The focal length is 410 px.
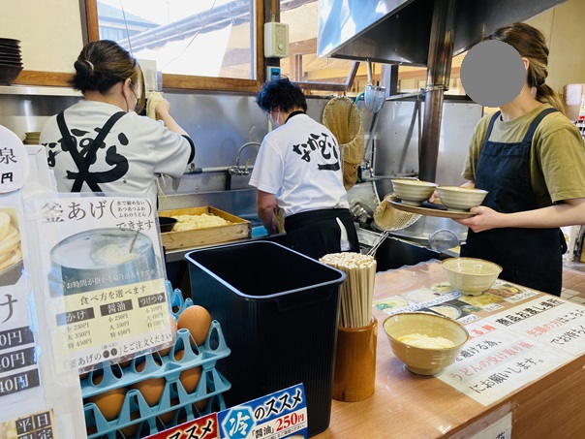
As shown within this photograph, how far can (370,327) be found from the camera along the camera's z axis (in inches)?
35.4

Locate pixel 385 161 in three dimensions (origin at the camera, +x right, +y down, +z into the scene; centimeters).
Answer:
(86, -53, 380)

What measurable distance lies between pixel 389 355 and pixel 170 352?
66cm

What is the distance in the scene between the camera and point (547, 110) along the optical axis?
1.64m

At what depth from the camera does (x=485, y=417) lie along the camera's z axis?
2.98 ft

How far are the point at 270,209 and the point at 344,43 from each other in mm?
1157

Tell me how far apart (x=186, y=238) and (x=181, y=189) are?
32.8 inches

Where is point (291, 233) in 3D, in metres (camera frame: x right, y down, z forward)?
(-0.01, 0.08, 2.42)

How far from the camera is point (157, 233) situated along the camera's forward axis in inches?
23.3

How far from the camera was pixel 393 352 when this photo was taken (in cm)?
104

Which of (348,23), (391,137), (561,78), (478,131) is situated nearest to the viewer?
(478,131)

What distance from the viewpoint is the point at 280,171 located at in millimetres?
2312

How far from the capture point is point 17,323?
0.45 metres

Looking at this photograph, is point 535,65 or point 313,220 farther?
point 313,220

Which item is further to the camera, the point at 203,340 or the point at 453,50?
the point at 453,50

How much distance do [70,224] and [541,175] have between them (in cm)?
173

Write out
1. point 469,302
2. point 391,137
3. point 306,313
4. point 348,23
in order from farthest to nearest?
point 391,137 > point 348,23 > point 469,302 > point 306,313

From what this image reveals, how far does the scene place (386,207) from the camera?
2.80 meters

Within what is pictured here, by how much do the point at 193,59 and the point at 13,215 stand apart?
282 centimetres

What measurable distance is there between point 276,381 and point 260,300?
17 centimetres

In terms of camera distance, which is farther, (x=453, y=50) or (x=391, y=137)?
(x=391, y=137)

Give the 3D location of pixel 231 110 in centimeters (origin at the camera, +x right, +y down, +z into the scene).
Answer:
(-45, -80, 306)

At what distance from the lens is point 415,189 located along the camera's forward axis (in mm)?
1527
